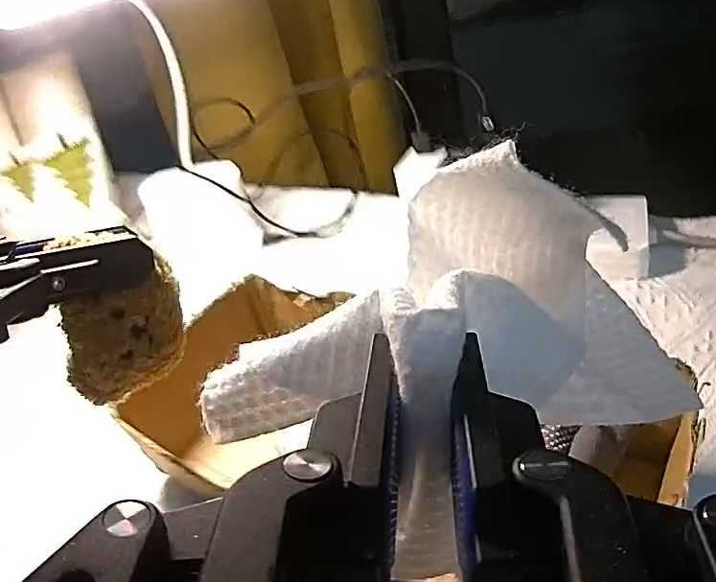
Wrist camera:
Distance of the spot at pixel (591, 442) from the lens? about 9.4 inches
Distance of the spot at pixel (33, 45) from the lens? about 16.5 inches
Distance of the spot at pixel (8, 524) from the lens? about 11.9 inches
Distance of the spot at pixel (445, 240) from the lens? about 5.9 inches
Distance of the spot at pixel (343, 436) from the lens? about 3.7 inches
Distance of the spot at pixel (307, 283) from the lens? about 18.0 inches
